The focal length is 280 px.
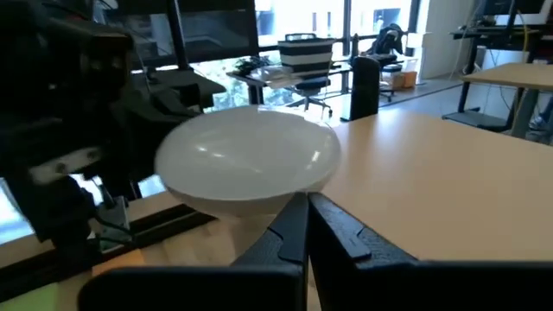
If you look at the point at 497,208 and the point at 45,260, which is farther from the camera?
the point at 497,208

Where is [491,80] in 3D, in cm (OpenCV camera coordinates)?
(132.6, -47.7, 175.2)

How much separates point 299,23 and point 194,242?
3306mm

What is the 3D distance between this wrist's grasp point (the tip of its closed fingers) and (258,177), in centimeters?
2.9

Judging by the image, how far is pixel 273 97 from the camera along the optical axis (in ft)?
11.104

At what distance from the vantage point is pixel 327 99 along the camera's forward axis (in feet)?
11.570

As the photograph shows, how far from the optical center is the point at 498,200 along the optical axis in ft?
2.010

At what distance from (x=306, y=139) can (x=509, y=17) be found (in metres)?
3.019

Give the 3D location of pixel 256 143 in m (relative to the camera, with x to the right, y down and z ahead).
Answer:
(-0.013, -0.007, 0.148)

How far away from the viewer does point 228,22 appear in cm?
301.1

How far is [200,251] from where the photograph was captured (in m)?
0.513

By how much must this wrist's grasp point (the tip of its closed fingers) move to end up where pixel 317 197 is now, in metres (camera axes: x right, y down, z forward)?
(0.003, -0.004, -0.010)

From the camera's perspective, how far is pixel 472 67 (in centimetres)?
272.6

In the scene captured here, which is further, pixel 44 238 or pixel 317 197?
pixel 44 238

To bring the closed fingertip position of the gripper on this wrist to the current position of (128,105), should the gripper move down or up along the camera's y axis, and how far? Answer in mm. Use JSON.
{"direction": "up", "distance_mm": 52}

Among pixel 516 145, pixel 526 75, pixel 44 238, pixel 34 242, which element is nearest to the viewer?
pixel 44 238

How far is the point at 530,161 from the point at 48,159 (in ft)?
3.322

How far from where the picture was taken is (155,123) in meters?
0.188

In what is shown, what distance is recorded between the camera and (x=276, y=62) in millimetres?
2247

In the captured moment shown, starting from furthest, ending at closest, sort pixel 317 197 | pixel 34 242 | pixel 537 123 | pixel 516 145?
pixel 537 123 → pixel 516 145 → pixel 34 242 → pixel 317 197

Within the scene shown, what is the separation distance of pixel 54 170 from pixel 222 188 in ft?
0.352

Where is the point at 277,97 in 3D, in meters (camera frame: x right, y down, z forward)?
(-0.030, -0.717, 3.402)

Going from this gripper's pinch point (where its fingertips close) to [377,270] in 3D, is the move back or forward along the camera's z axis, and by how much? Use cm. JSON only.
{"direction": "back", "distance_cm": 6.3}

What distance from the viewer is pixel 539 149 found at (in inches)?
32.35

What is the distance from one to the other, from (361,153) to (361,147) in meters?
0.046

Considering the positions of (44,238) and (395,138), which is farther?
(395,138)

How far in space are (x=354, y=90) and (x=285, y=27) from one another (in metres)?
2.403
